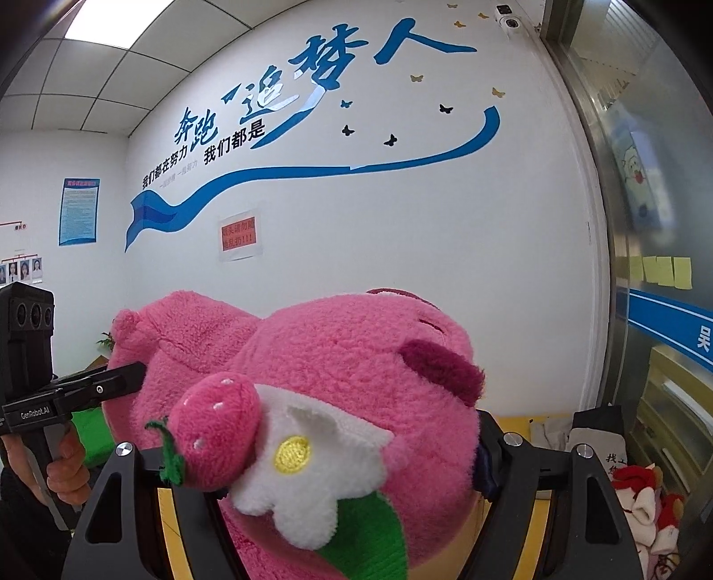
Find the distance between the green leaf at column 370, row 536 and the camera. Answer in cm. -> about 4.7 centimeters
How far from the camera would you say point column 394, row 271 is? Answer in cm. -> about 82.2 centimeters
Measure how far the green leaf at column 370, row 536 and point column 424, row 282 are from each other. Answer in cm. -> about 78.5 centimeters
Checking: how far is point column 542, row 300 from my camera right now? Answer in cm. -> about 66.2 centimeters
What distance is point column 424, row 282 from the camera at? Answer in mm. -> about 794 millimeters
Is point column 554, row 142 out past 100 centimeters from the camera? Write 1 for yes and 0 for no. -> 0
